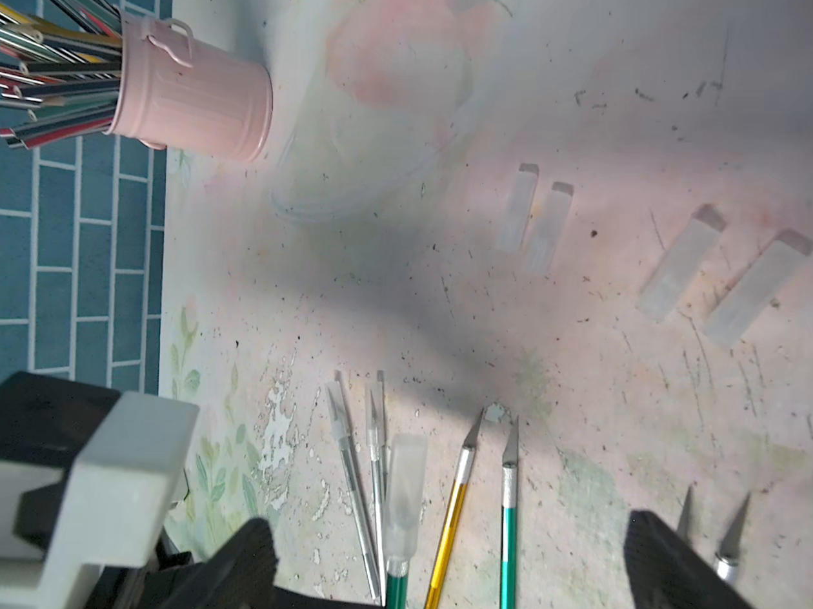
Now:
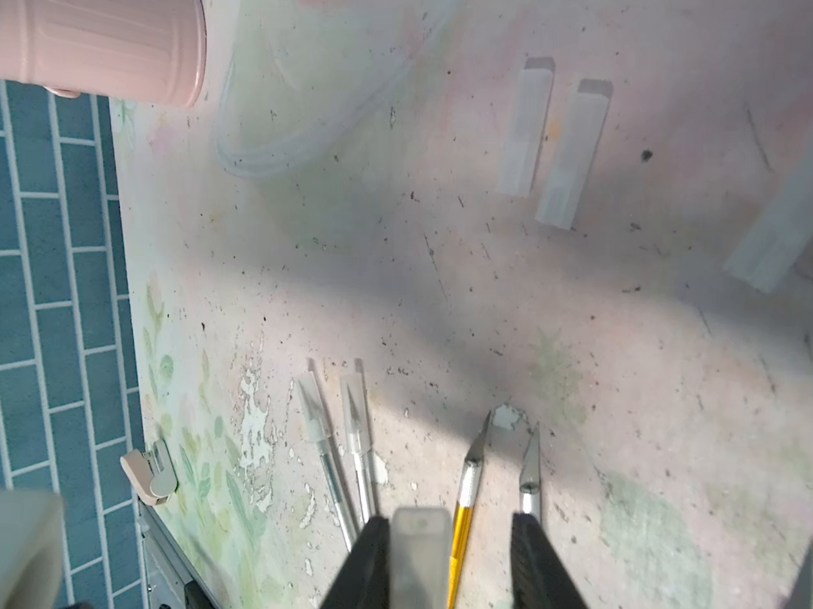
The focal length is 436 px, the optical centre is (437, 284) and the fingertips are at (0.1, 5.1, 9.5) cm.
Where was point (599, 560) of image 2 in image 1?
[557, 518]
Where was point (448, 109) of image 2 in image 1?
[464, 190]
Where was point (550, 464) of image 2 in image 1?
[525, 447]
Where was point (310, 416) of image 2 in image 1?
[334, 417]
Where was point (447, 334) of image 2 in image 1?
[454, 350]
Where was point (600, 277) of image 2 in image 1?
[563, 311]
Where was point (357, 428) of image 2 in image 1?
[376, 426]
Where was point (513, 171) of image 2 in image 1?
[508, 236]
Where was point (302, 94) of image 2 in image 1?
[351, 165]
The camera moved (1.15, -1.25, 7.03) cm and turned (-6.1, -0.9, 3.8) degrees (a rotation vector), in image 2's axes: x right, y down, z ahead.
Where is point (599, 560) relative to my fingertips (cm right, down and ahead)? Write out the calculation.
Same point in image 1: (557, 518)
Lens distortion: small
Without the rotation = (557, 518) rotated by (6.1, 0.9, -3.8) degrees = (572, 454)
Shift in y = 454 − 560 = -106 px
Pixels from centre = 454 − 284 = 170 px
Depth = (focal length × move down − pixels from centre × move ahead) ÷ shift = (436 × (-1.25) − 170 × 7.03) ÷ (-106) = (-545 − 1195.1) ÷ (-106) = -1740.1 ÷ (-106) = 16.4 cm
Right of the camera ≈ 6.1 cm
Down from the camera ≈ 9.7 cm
From the fingertips = (right, down, depth) − fingertips = (6.1, 9.7, 16.4) − (0.1, 5.1, 9.5) = (6.0, 4.6, 6.9) cm
Between the fingers? no
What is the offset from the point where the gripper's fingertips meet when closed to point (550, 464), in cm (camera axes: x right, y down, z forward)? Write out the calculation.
Same point in image 1: (525, 447)
Lens distortion: small
Without the rotation = (525, 447) rotated by (6.1, 0.9, -3.8) degrees = (538, 390)
Shift in y = 390 − 464 = -74 px
Pixels from centre = 390 − 284 = 106 px
Depth = (focal length × move down − pixels from centre × move ahead) ÷ shift = (436 × (-1.25) − 106 × 7.03) ÷ (-74) = (-545 − 745.18) ÷ (-74) = -1290.18 ÷ (-74) = 17.4 cm
Right of the camera ≈ 4.5 cm
Down from the camera ≈ 6.7 cm
From the fingertips = (right, down, depth) − fingertips = (4.5, 6.7, 17.4) − (0.1, 5.1, 9.5) = (4.4, 1.6, 7.9) cm
Between the fingers? no
